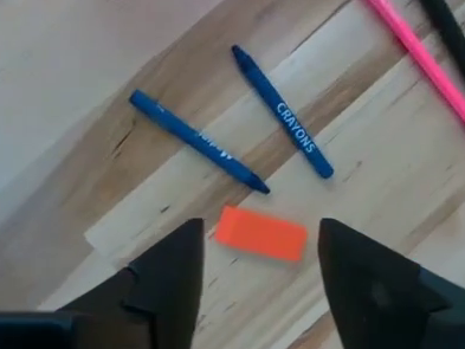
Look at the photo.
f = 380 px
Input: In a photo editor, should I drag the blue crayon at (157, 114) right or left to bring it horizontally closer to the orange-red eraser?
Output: right
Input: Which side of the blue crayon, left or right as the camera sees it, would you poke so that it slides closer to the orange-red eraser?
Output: left
